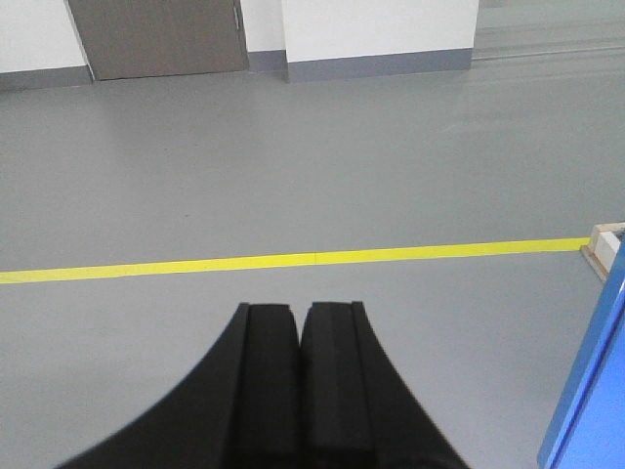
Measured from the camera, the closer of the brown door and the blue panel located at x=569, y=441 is the blue panel.
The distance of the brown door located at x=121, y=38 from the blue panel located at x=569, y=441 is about 109 inches.
